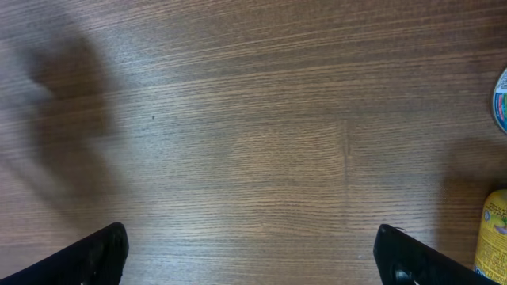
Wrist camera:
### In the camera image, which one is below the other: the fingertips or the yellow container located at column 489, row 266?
In the camera image, the yellow container located at column 489, row 266 is below the fingertips.

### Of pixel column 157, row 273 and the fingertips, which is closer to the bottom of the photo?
Pixel column 157, row 273 is closer to the bottom edge than the fingertips.

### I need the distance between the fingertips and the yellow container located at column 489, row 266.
Estimated at 197 mm.

